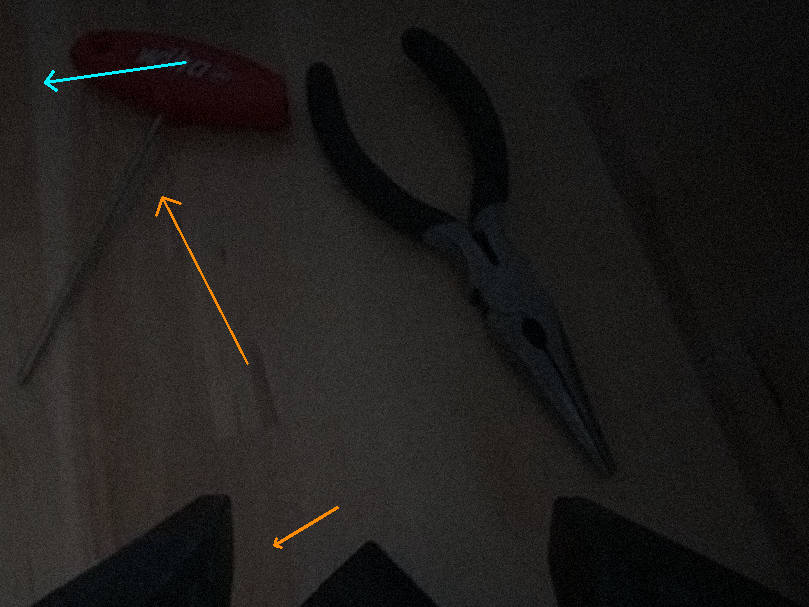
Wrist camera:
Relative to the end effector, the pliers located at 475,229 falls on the right.
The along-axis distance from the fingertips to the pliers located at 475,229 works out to 133 mm.
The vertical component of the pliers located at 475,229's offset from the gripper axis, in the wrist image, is 20 mm up.
